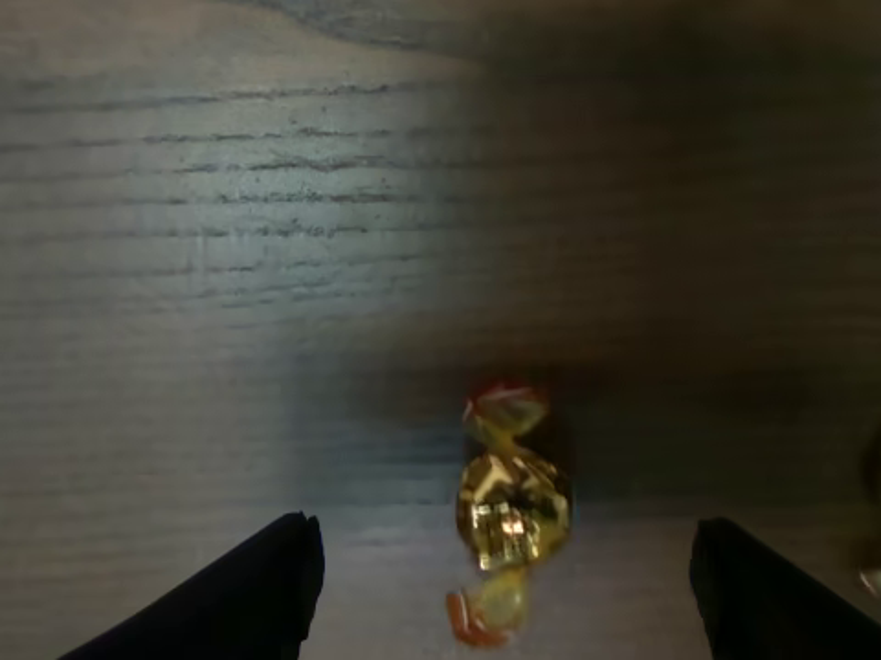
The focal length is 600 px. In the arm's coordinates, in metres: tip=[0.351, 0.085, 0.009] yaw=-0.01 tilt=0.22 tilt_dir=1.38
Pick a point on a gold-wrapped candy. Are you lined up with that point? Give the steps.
Gold-wrapped candy: at (512, 499)
Going straight down, the gripper lands at: (514, 489)
Error right in the image ≈ -0.001 m
Error up in the image ≈ -0.002 m
Image right, in the arm's axes = (cos(yaw), sin(yaw)) = (cos(-0.01), sin(-0.01)) = (1.000, -0.010)
Image up, in the arm's axes = (-sin(yaw), cos(yaw)) = (0.010, 1.000)
Move = error right · image right + error up · image up = -0.001 · (1.000, -0.010) + (-0.002) · (0.010, 1.000) = (-0.001, -0.002) m
Goal = tip + move = (0.351, 0.085) + (-0.001, -0.002) = (0.350, 0.083) m
Distance to move = √((-0.001)² + (-0.002)²) = 0.002 m
Lined up (within 0.02 m)? 0.002 < 0.02, so yes
